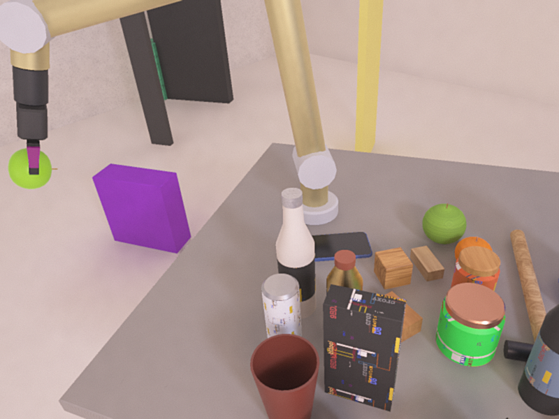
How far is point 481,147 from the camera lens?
2.440 m

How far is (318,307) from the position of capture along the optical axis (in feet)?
2.489

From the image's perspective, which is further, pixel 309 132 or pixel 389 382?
pixel 309 132

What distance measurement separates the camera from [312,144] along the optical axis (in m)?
0.863

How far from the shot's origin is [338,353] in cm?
56.5

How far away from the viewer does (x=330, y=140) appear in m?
2.647

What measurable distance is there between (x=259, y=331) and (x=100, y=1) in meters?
0.586

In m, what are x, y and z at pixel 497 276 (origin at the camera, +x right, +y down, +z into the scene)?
(0.338, 0.105, 0.686)

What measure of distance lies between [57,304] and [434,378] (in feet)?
4.856

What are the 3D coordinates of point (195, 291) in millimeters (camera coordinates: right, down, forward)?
(-153, 151, 811)

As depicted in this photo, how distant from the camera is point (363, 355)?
55.0 cm

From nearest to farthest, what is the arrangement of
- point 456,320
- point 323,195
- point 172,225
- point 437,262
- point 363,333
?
1. point 363,333
2. point 456,320
3. point 437,262
4. point 323,195
5. point 172,225

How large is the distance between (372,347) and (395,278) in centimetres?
25.6

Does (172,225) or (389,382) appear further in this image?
(172,225)

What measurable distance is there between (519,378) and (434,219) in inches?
12.16

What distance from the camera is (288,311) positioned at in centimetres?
61.6

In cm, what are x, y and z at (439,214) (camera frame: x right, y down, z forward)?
(30.2, 0.9, 83.8)

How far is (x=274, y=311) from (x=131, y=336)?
276mm

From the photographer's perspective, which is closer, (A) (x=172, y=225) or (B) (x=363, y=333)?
(B) (x=363, y=333)

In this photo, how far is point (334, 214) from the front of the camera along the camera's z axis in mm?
955

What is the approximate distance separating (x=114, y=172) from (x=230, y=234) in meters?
1.031

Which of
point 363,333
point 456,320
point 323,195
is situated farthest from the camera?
point 323,195

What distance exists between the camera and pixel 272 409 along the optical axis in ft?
1.800
